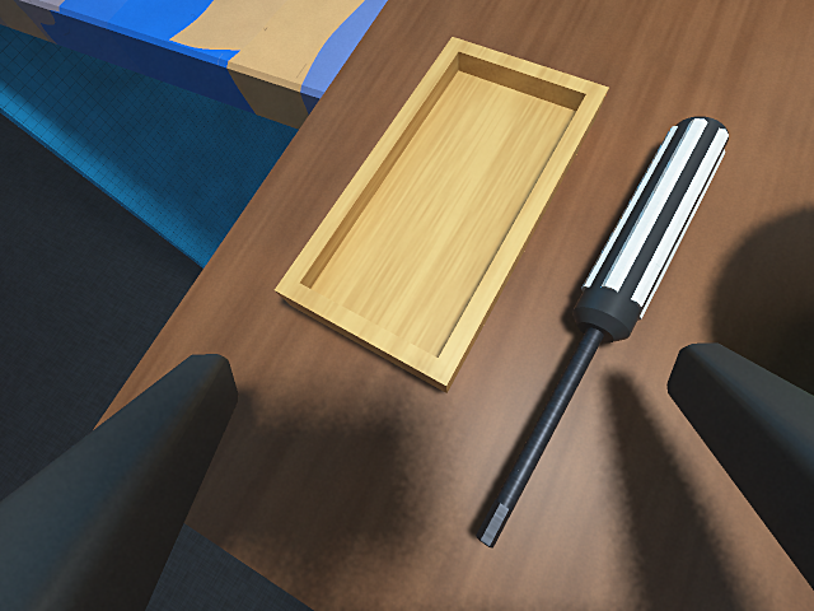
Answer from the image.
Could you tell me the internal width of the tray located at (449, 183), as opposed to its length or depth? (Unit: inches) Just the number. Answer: 2
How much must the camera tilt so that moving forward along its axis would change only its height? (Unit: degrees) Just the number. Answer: 21
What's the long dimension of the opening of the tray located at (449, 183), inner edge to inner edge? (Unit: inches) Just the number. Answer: 4
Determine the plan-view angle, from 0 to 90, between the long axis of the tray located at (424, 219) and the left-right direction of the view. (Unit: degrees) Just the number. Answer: 60
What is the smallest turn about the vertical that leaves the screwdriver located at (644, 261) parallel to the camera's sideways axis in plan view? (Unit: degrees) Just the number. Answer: 57
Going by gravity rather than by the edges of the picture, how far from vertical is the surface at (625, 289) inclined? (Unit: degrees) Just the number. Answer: 83
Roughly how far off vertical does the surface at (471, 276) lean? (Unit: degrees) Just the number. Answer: 90
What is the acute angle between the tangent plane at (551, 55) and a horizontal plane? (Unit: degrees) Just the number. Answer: 0
